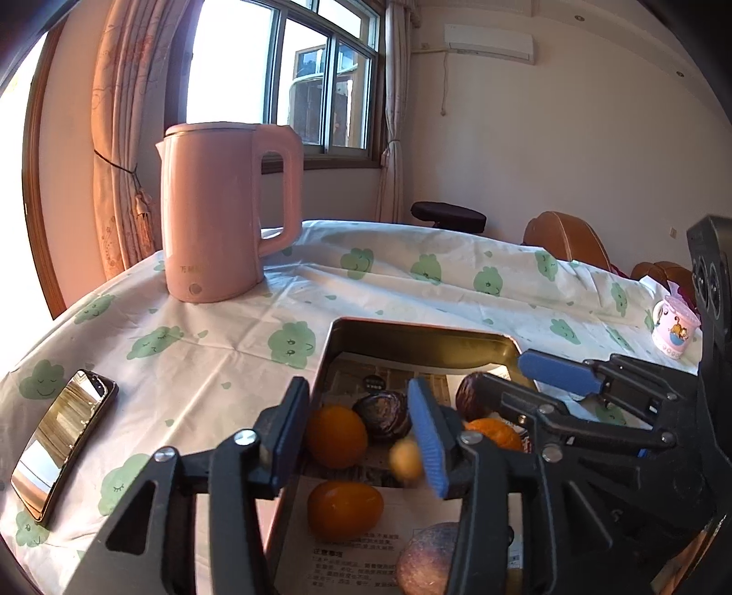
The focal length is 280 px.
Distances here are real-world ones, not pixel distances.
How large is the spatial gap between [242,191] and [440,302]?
270 mm

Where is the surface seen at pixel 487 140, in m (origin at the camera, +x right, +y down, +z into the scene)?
(1.095, -1.468, 1.866)

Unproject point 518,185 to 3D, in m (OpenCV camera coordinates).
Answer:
(1.363, -1.085, 1.916)

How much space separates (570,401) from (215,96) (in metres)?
1.442

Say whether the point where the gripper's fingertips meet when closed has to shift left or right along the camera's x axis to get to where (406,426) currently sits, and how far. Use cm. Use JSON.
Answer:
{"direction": "right", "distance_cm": 2.9}

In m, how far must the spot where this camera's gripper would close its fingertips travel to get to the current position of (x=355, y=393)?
0.078

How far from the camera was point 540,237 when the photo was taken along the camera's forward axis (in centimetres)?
146.4

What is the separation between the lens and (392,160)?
2.028 m

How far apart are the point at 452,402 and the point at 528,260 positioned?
30.0cm

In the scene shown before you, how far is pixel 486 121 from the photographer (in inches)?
70.10

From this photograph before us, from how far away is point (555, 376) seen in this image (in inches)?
5.22

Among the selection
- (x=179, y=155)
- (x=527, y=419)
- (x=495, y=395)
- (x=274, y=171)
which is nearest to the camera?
(x=527, y=419)

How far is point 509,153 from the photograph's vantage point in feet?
5.984

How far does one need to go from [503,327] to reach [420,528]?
0.246 meters

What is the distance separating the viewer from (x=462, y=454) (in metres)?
0.072

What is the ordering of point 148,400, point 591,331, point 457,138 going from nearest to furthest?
point 148,400, point 591,331, point 457,138

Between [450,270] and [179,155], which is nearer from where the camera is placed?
[179,155]

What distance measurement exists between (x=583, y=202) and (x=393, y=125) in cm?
174.8

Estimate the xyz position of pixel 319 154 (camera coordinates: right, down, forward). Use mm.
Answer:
(-241, -989, 1534)

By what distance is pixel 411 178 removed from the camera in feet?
7.560

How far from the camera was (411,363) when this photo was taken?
0.233 m

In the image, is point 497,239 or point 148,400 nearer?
point 148,400

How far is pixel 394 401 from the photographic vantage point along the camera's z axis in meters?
0.167

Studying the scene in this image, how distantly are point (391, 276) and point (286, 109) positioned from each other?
56.62 inches

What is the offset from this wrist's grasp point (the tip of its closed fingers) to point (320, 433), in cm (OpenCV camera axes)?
(-2.0, 3.0, 0.9)

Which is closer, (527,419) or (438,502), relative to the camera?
(527,419)

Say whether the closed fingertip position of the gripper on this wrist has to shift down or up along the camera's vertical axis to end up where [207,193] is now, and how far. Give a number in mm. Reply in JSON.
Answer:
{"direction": "up", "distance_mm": 166}
